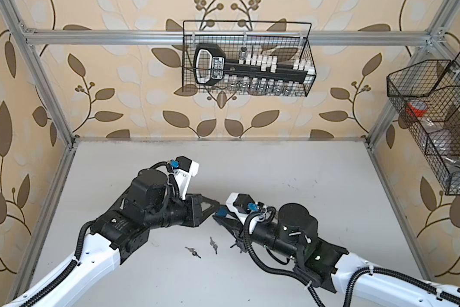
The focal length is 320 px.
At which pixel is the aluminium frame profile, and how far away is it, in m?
(28, 39), 0.939 m
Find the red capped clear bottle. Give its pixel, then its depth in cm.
(417, 108), 89.4 cm
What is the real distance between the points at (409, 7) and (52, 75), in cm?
109.7
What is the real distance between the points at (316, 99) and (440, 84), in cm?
35.8
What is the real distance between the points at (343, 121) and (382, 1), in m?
0.431
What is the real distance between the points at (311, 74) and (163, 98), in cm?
51.4
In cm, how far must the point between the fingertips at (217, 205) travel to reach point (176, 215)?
12.7
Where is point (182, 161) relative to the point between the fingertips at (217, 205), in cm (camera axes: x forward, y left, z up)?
-5.5, 7.8, 9.9
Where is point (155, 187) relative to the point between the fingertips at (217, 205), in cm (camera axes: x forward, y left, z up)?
-16.0, 12.1, 4.8
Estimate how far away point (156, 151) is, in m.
1.208
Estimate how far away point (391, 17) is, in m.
0.910
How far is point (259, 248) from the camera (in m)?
0.948
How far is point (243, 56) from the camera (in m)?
0.826
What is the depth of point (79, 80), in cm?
107.1
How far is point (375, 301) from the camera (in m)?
0.528
